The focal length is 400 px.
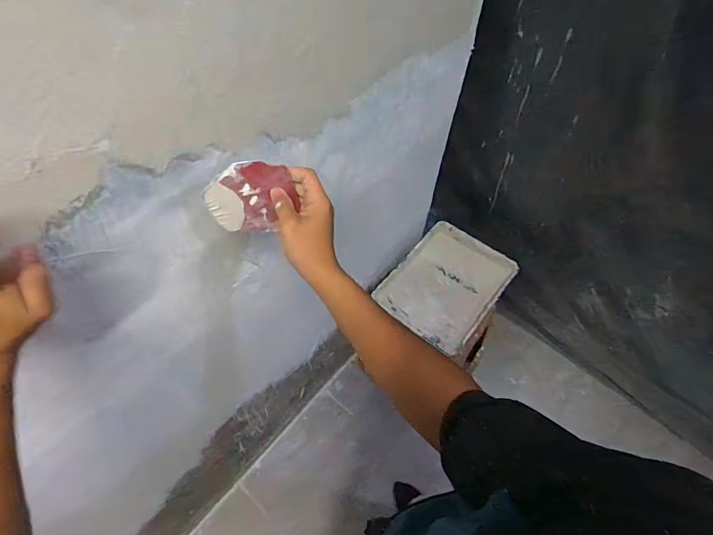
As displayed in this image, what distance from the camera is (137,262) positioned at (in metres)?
0.479

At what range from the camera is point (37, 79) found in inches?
12.07

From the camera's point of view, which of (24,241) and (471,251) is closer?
(24,241)

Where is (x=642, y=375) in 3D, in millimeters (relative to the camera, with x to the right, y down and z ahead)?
(882, 334, 1243)

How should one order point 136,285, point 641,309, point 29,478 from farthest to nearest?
1. point 641,309
2. point 29,478
3. point 136,285

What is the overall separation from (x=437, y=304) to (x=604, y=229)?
445 mm

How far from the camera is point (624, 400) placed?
135.9 cm

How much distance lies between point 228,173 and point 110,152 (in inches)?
4.26

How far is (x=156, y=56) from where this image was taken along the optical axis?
36.0 cm

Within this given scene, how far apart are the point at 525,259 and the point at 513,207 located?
25.9 centimetres

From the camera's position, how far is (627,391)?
52.92 inches

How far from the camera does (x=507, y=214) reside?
116.9cm

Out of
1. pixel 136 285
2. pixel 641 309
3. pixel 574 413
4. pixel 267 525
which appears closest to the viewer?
pixel 136 285

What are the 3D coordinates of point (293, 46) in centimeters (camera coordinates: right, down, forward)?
(-7.5, -26.1, 47.6)

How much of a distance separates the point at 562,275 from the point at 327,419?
89.6 cm

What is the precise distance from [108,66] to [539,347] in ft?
5.086

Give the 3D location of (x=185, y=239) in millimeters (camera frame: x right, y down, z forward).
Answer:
(-216, -35, 509)

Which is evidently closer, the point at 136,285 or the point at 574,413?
the point at 136,285

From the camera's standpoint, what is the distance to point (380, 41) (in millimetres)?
587

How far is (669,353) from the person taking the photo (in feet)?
3.578

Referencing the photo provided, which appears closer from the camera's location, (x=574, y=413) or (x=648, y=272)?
(x=648, y=272)

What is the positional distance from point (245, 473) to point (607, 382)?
1240mm

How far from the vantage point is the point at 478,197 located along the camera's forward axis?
1.198 m
